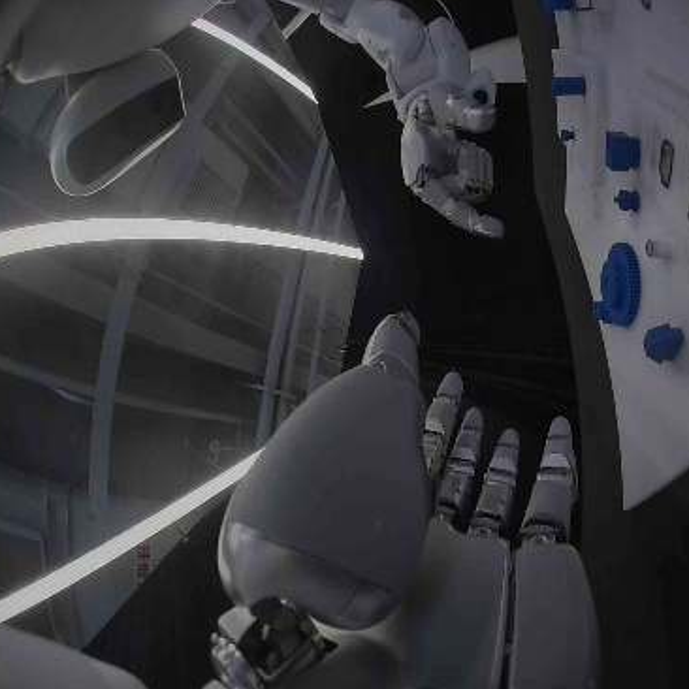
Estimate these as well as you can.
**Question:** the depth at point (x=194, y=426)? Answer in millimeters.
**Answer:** 2116

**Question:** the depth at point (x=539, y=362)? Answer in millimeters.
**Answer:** 855

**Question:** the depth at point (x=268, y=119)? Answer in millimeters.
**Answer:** 2332

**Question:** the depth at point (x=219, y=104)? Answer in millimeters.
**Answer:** 1971

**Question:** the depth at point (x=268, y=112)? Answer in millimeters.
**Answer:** 2324

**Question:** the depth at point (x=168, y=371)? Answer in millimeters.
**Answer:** 1908

